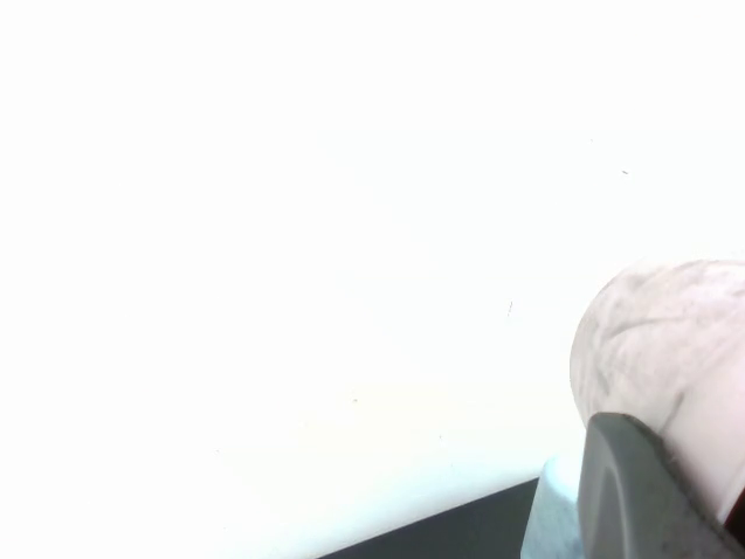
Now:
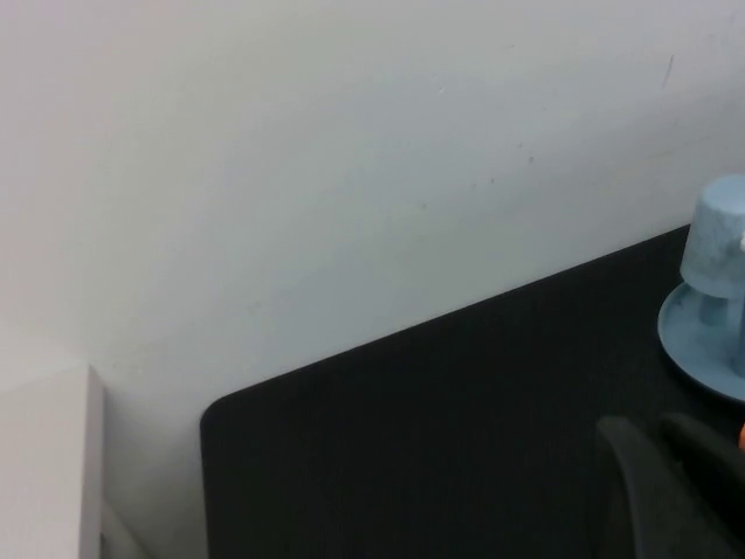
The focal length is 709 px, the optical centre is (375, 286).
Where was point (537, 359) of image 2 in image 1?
out of view
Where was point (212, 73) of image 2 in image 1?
out of view
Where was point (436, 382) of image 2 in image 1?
out of view
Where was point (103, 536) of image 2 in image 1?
out of view
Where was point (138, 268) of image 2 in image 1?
out of view
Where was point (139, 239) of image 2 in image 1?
out of view
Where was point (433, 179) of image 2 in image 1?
[235, 429]
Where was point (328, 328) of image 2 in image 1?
out of view
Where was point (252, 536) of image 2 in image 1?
out of view
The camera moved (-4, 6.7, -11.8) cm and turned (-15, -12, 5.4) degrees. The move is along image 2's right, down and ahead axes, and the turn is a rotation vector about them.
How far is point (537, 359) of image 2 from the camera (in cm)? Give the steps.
Same point in image 1: out of view, so can't triangulate
Depth by eye ~ 66.6 cm
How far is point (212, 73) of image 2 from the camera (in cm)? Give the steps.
Same point in image 1: out of view, so can't triangulate
Depth by eye ~ 54.7 cm
